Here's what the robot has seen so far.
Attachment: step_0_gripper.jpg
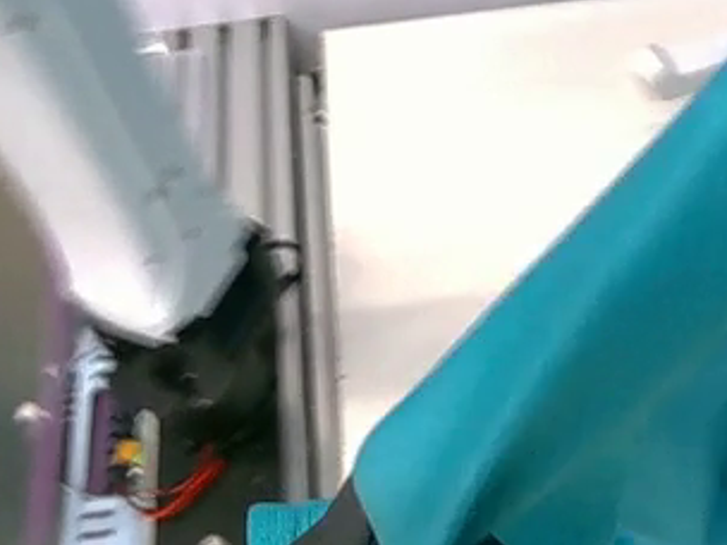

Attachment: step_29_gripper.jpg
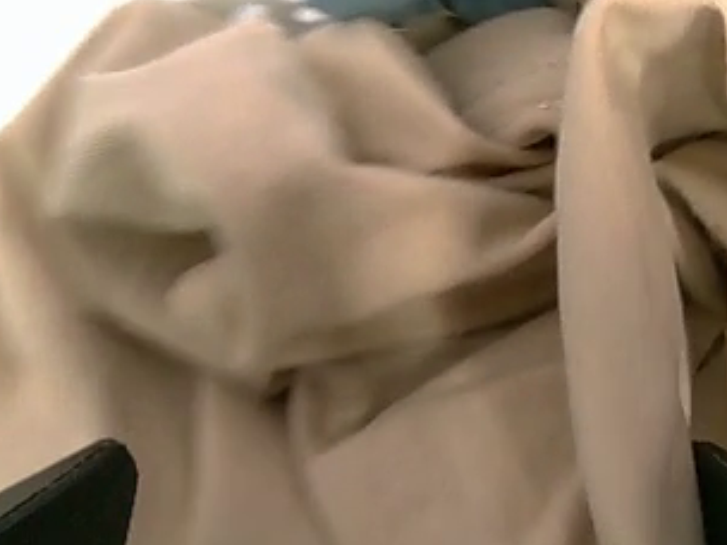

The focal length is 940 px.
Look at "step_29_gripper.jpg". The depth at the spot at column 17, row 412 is 0.17 metres.
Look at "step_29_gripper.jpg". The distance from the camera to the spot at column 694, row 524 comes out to 0.12 metres.
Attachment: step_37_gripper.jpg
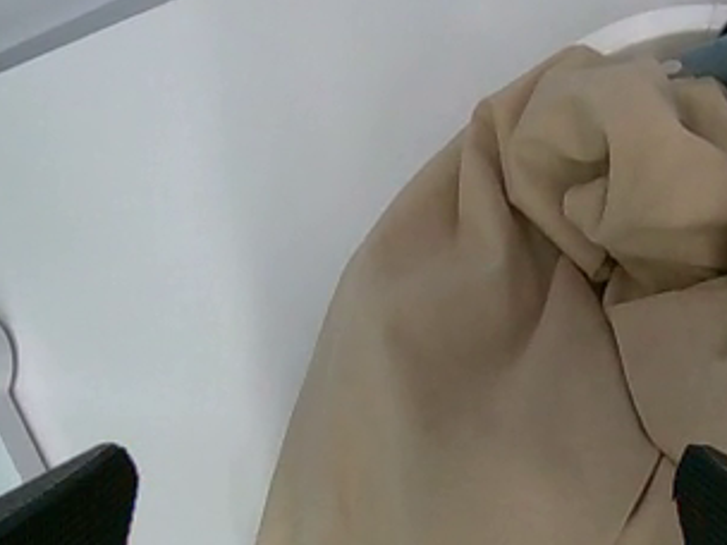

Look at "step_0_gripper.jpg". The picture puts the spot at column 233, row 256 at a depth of 0.40 metres.
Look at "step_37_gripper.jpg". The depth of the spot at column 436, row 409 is 0.27 metres.
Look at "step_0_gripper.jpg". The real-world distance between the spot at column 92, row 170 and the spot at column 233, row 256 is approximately 0.09 metres.
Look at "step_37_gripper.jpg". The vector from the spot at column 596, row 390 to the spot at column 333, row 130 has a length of 0.24 metres.
